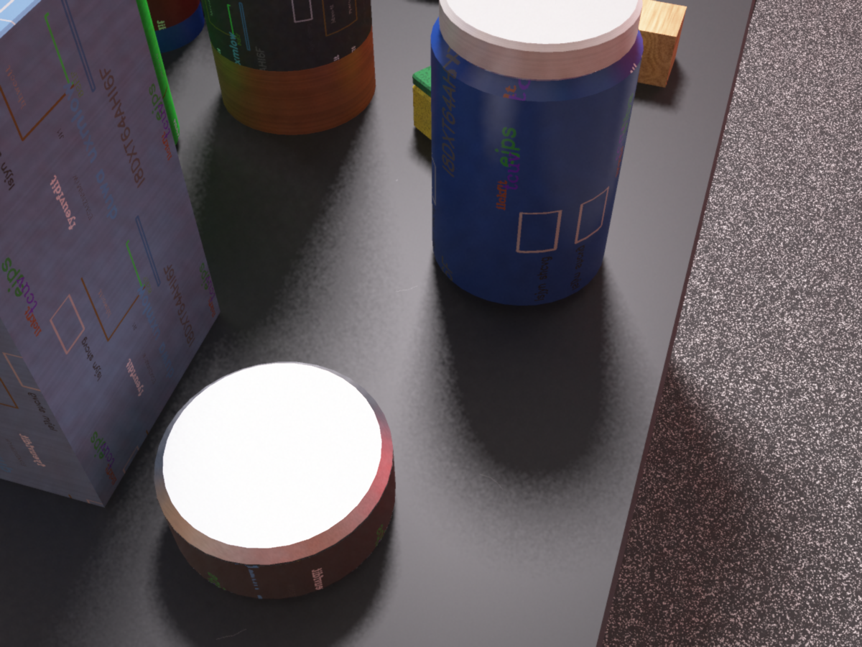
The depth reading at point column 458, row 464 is 14.3 inches.
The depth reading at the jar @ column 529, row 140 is 13.4 inches.
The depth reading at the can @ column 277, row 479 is 12.5 inches.
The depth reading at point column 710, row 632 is 46.2 inches.
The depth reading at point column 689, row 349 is 58.1 inches.
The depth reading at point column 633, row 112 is 20.1 inches.
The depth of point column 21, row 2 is 10.0 inches.
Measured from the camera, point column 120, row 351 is 13.3 inches away.
